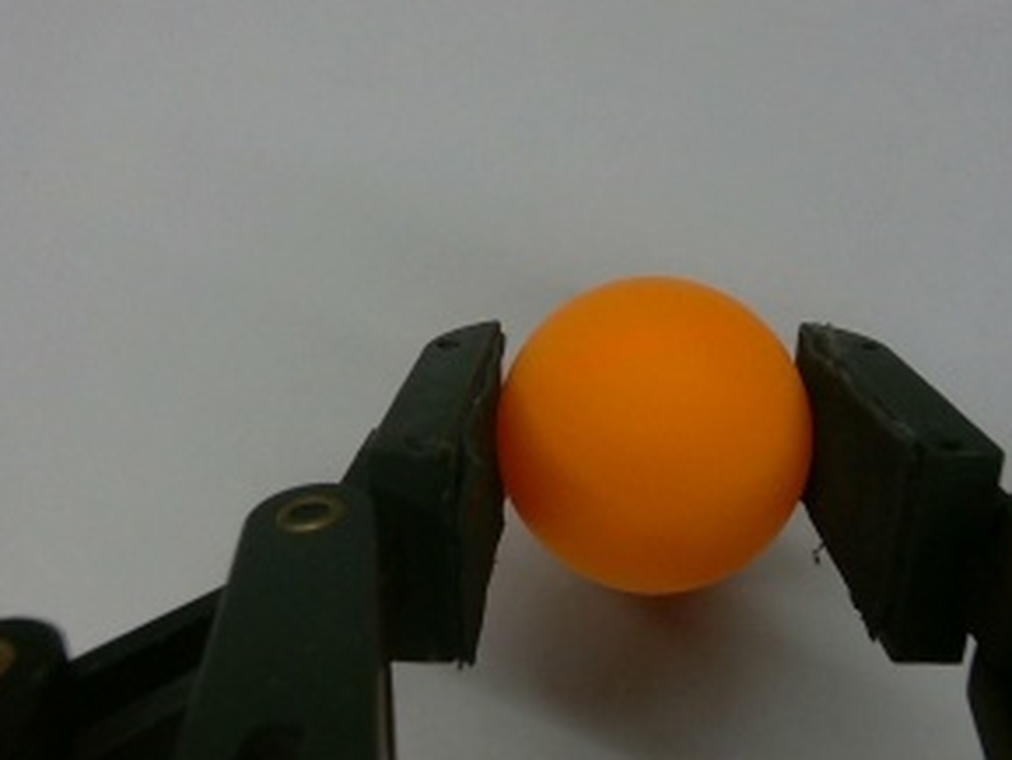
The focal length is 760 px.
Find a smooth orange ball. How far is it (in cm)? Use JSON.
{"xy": [653, 422], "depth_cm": 7.8}
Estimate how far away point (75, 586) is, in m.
0.120
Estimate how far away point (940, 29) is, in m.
0.193
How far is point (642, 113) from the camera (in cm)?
17.3
